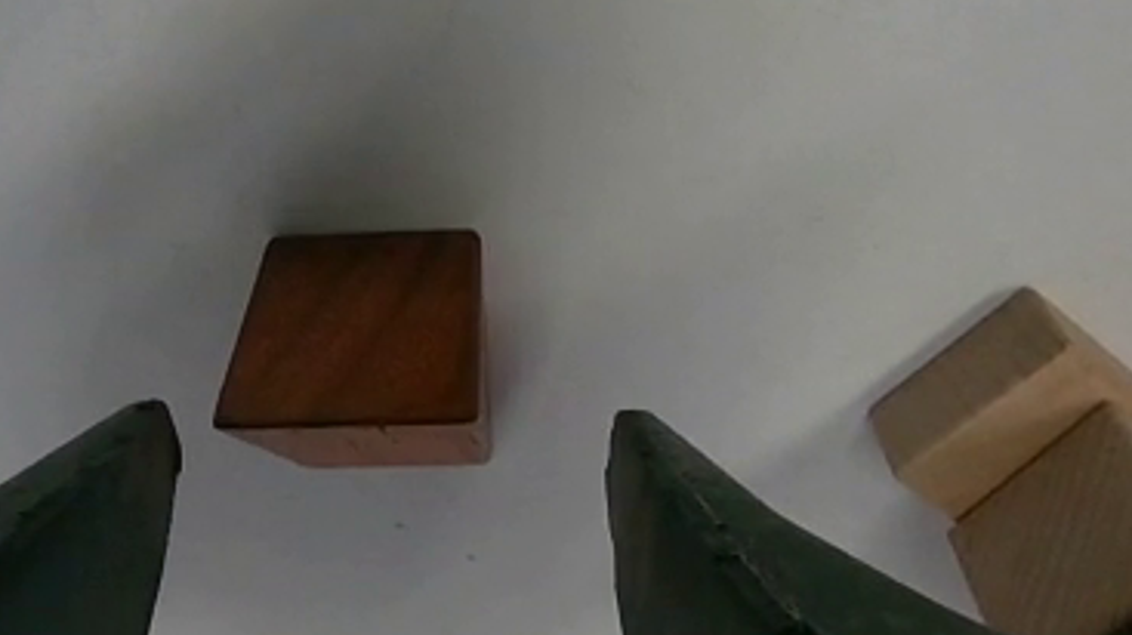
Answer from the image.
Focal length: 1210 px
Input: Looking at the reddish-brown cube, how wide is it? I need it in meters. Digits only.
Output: 0.030
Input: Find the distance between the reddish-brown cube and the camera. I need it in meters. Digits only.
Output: 0.142
